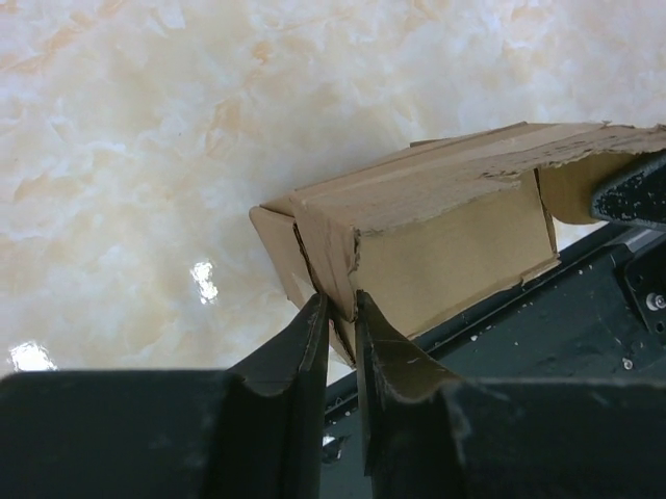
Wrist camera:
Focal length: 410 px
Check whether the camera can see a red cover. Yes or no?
No.

Left/right offset of the paper box @ (447, 250) with respect to the end effector? Answer in mm.
Close to 42 mm to the right.

